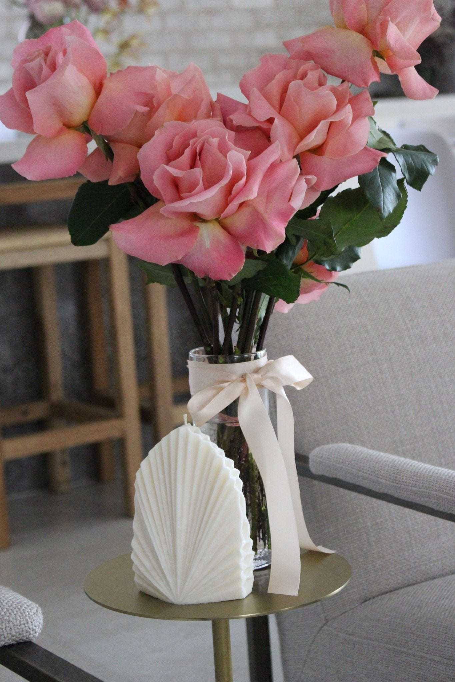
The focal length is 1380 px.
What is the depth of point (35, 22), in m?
3.210
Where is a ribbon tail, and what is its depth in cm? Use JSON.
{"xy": [273, 492], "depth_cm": 123.2}
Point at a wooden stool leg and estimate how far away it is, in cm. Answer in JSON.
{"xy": [125, 370], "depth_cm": 309.7}
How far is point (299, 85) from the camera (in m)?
1.154
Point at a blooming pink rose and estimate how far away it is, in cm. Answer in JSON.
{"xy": [210, 200], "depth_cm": 111.7}
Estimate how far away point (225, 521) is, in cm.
119.7
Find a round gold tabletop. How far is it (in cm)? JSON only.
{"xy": [258, 603], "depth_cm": 120.8}
